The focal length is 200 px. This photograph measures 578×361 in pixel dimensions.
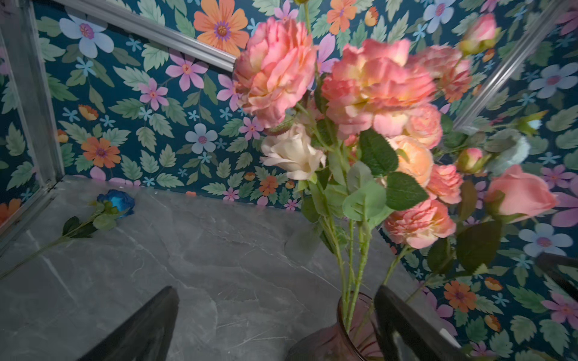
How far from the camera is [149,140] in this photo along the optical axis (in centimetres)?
54.9

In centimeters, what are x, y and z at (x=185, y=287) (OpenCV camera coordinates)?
(-20.2, 21.3, 43.4)

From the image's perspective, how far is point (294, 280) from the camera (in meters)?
0.557

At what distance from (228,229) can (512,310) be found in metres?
0.865

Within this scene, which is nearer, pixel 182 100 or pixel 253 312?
pixel 253 312

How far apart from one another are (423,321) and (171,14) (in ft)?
1.912

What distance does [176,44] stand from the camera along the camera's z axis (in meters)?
0.433

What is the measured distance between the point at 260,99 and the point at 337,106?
5.6 centimetres

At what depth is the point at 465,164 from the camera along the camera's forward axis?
276 millimetres

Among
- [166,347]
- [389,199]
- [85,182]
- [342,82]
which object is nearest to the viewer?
[166,347]

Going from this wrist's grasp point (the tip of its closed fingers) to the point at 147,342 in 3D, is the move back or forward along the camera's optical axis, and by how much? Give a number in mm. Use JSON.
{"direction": "back", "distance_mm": 21}

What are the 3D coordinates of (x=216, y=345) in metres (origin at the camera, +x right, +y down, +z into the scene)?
(-0.118, 0.290, 0.381)

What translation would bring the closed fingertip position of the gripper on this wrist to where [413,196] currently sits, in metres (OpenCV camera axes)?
(0.101, -0.040, 0.057)

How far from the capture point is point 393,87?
0.126 metres

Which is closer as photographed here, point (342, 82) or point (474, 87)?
point (342, 82)

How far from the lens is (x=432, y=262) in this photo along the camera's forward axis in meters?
0.276

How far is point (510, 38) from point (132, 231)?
1.193 meters

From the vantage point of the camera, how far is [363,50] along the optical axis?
13.2 centimetres

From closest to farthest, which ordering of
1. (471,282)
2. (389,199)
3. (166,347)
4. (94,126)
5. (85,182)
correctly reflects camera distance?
(166,347), (389,199), (94,126), (85,182), (471,282)

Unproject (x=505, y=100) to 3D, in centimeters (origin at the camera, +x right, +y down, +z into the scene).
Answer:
(75.3, -25.5, 66.8)

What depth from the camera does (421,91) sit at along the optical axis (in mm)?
132

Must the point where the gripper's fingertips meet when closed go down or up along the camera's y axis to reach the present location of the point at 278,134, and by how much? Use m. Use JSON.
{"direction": "up", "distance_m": 0.091}

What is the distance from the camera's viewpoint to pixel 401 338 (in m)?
0.076

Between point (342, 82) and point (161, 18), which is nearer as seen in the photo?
point (342, 82)

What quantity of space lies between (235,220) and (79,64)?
0.502 meters

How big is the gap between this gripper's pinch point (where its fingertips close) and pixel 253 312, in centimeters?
42.5

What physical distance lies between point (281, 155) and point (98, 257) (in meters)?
0.466
